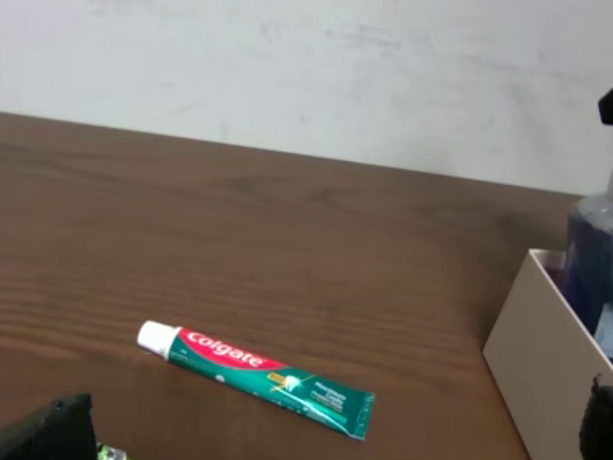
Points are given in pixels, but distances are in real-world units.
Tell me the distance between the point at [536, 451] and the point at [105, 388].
247 mm.
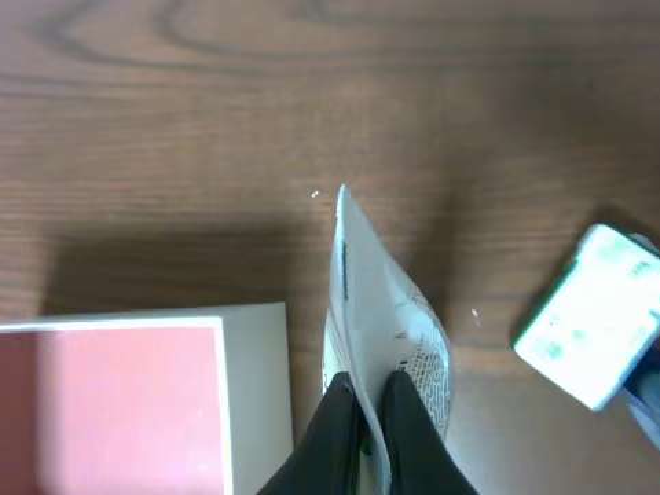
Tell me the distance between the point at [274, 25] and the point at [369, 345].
281 mm.
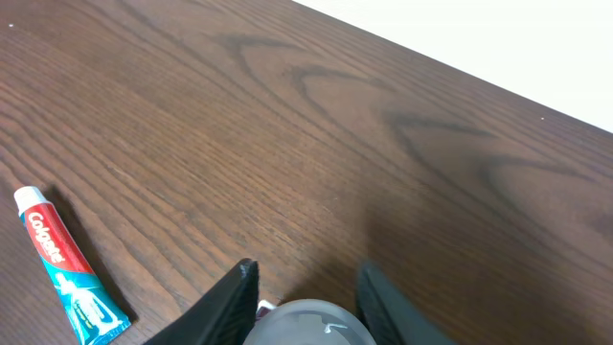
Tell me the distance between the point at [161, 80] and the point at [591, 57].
394 mm.
